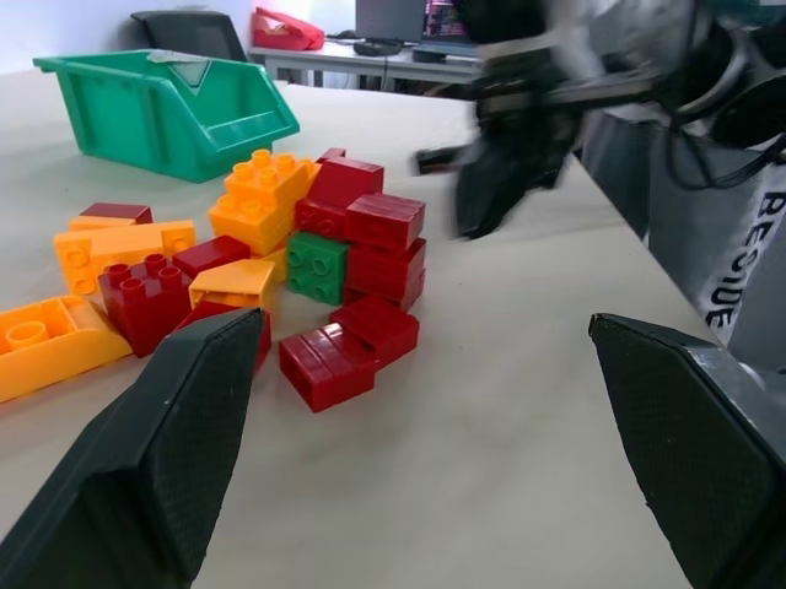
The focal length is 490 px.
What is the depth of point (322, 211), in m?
0.231
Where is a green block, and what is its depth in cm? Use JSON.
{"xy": [315, 258], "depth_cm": 22.9}
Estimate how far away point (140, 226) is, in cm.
22.9
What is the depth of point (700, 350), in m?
0.073
